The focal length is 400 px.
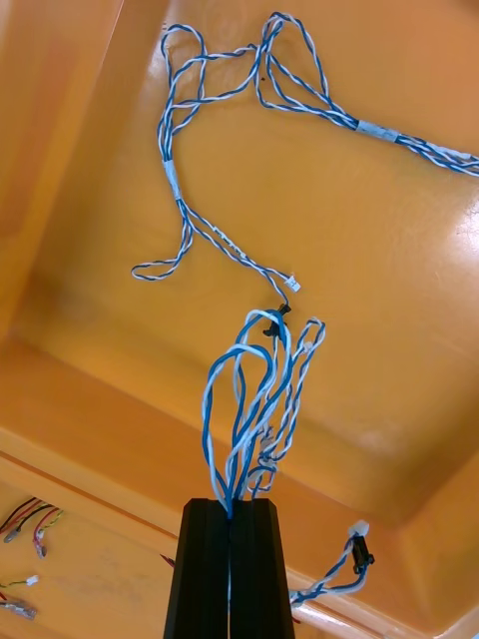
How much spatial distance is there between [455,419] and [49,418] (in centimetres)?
24.0

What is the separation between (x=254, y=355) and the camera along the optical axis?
23.8cm

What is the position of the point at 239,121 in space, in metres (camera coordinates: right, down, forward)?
(0.005, -0.099, 0.195)

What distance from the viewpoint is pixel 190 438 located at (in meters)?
0.256

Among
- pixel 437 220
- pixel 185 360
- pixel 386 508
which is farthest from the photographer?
pixel 386 508

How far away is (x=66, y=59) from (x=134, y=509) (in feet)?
0.723

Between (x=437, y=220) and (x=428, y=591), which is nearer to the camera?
(x=437, y=220)

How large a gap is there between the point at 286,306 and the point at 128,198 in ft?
0.348

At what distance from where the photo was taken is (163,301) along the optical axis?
0.234m

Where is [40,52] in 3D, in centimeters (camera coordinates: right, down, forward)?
(-7.5, -10.6, 15.4)

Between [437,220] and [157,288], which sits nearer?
[437,220]

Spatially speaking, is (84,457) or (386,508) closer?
(84,457)

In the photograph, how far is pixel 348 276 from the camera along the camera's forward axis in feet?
0.711

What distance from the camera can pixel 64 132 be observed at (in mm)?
200

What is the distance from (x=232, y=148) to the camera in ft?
0.657

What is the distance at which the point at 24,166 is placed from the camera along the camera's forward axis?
0.183 meters

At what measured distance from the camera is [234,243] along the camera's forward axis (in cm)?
21.7

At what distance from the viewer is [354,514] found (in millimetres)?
272

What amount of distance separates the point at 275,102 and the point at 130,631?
1.405 ft

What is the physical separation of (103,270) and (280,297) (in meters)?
0.105

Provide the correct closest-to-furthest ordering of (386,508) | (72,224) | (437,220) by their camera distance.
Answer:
(437,220) → (72,224) → (386,508)

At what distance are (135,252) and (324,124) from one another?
121 mm

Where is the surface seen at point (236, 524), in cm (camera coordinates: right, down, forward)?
(0.1, 4.9, 9.3)
